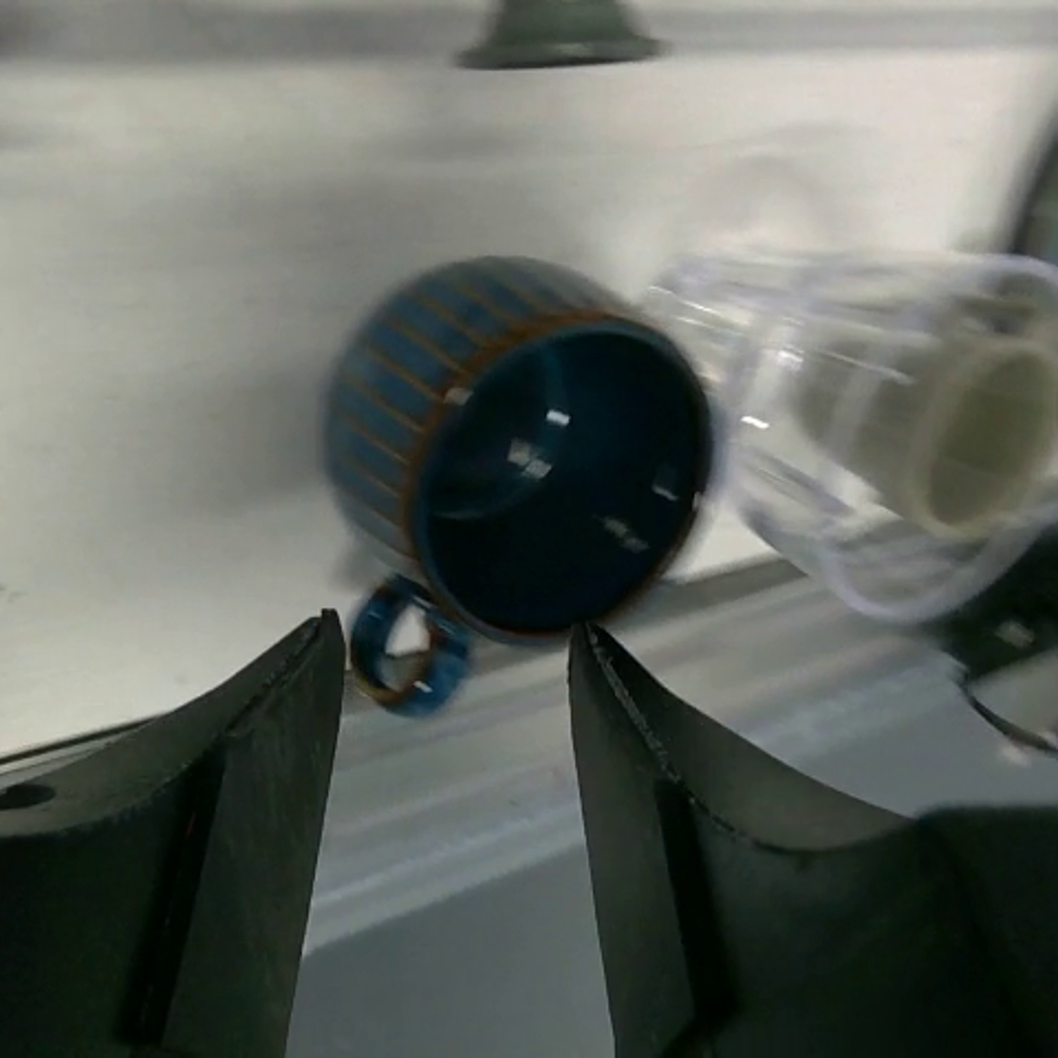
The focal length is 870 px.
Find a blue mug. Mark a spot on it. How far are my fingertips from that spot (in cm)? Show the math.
Where the fingertips would meet: at (454, 637), depth ≈ 14.9 cm
Blue mug: at (519, 430), depth ≈ 22.9 cm
Ahead = object depth - fingertip depth = 22.9 - 14.9 = 8.0 cm
Right of the fingertips ≈ 1.4 cm
Down from the fingertips ≈ -4.5 cm
Distance = √(ahead² + right² + down²) = √(8.0² + 1.4² + (-4.5)²) = 9.3 cm
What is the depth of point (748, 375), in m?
0.212
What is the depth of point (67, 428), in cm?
19.0
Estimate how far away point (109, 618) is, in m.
0.211
